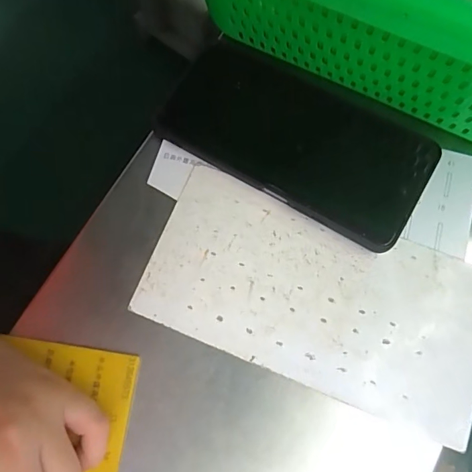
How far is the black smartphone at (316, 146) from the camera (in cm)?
25.7
